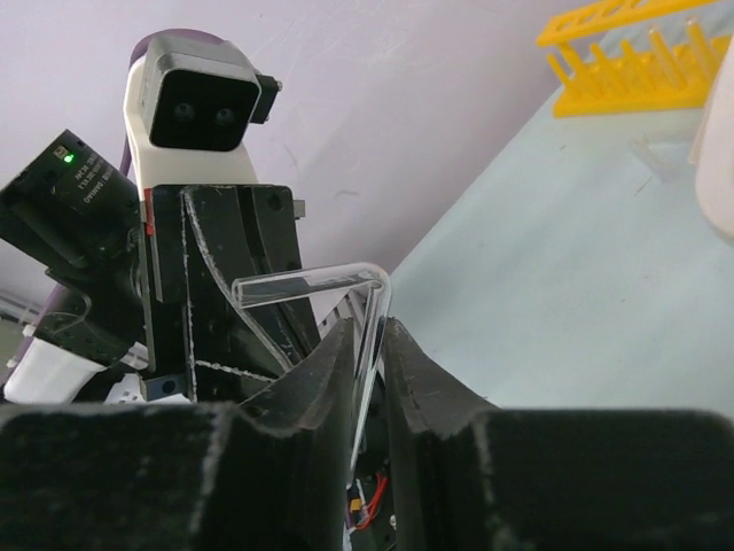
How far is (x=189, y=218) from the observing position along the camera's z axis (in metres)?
0.184

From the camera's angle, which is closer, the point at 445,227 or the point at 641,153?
the point at 641,153

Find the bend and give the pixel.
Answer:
[384,279]

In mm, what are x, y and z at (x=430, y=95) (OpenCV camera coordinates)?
(82, -257, 630)

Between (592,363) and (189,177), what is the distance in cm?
33.5

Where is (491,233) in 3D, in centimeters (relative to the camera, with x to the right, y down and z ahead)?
(14.9, -5.6, 56.0)

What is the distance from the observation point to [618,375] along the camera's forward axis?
34.7 cm

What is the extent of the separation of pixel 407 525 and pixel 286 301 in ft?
0.402

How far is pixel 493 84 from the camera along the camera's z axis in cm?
64.3

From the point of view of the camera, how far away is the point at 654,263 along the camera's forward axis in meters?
0.376

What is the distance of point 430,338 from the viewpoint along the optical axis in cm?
54.2

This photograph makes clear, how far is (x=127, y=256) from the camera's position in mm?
257

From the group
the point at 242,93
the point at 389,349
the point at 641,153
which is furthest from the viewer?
the point at 641,153

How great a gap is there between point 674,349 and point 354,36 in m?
0.502

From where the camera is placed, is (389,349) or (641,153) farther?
(641,153)

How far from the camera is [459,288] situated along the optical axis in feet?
1.808

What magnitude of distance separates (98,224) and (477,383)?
0.357m

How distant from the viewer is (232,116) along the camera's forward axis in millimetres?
197
